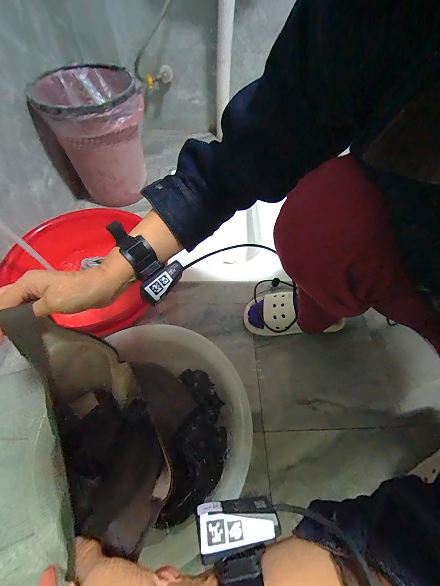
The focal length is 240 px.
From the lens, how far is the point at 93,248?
0.668 metres

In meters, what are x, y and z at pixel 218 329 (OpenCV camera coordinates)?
(-0.005, 0.092, 0.600)

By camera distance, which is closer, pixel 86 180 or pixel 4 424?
pixel 4 424

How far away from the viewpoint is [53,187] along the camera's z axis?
0.716 m

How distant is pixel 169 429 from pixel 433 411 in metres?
0.566

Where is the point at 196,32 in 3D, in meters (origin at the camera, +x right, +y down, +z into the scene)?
(-0.083, -0.913, 0.832)

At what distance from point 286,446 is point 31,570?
1.491ft

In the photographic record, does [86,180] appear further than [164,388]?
Yes

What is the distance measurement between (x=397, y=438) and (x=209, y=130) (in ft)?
4.183

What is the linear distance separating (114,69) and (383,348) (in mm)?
1087

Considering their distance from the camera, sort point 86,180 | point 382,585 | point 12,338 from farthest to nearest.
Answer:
point 86,180 > point 12,338 > point 382,585

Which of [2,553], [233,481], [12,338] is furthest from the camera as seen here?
[2,553]

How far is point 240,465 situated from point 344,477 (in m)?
0.235

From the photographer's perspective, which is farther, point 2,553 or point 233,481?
point 2,553

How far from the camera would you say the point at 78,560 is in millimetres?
210

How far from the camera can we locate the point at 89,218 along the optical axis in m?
0.626

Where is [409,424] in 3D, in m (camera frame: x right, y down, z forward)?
(0.402, 0.279, 0.505)

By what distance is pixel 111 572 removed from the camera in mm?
191

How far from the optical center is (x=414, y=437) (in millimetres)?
492

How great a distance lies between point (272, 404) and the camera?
0.510m

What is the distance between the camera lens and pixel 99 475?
33.4 cm

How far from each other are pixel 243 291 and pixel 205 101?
907 mm

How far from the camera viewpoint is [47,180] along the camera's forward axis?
0.692 metres
